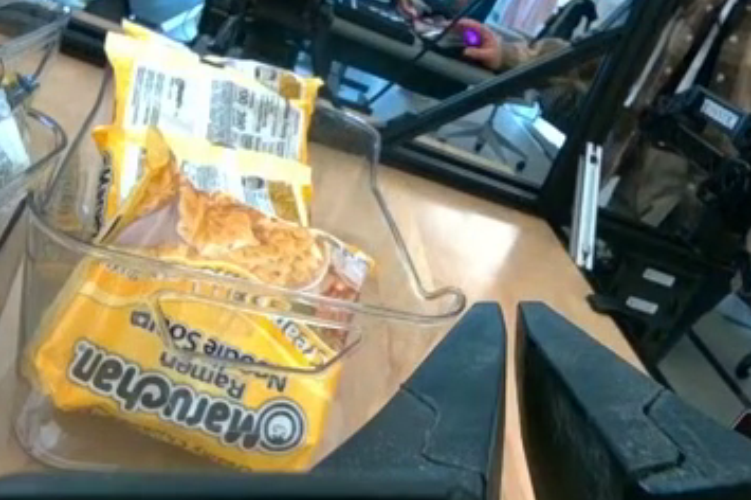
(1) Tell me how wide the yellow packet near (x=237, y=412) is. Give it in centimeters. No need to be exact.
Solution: The physical width of the yellow packet near (x=237, y=412) comes out to 6 centimeters.
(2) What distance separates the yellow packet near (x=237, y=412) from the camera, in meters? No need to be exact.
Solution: The yellow packet near (x=237, y=412) sits 0.27 meters from the camera.
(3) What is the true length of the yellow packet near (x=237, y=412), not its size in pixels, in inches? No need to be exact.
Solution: The actual length of the yellow packet near (x=237, y=412) is close to 4 inches.
